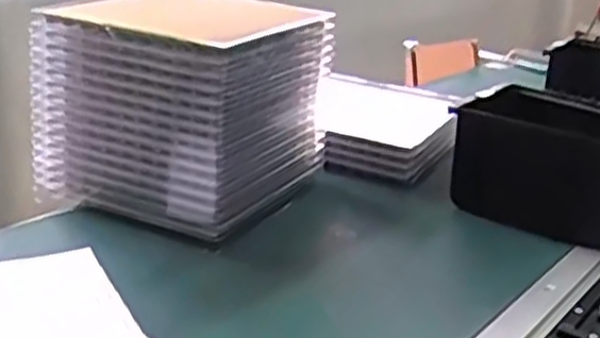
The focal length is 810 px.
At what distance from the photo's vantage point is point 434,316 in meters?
0.70

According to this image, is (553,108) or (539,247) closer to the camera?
(539,247)

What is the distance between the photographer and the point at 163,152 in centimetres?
78.6

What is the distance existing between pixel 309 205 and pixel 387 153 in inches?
4.83

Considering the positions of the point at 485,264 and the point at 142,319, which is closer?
the point at 142,319

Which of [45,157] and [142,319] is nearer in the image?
[142,319]

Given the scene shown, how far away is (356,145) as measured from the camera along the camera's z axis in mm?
967

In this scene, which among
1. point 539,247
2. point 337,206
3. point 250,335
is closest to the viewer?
point 250,335

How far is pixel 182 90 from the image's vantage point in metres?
0.75

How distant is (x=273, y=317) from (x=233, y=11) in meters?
0.39

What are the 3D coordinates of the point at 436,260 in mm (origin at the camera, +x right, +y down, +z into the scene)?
(132, 89, 778)

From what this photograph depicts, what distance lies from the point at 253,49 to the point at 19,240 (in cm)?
29.1

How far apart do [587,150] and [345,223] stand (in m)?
0.26

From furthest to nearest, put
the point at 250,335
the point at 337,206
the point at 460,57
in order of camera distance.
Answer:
the point at 460,57 → the point at 337,206 → the point at 250,335

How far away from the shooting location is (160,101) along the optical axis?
2.533 ft

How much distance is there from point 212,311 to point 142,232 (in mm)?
160

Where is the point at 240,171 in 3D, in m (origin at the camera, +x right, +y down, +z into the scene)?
(-0.057, 0.003, 0.790)

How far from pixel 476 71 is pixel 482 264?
30.08 inches

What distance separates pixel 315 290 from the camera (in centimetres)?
71.5

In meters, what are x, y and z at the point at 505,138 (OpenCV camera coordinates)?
(0.220, -0.032, 0.856)

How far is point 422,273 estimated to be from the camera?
0.76 metres

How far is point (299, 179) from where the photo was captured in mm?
932

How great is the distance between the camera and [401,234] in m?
0.83
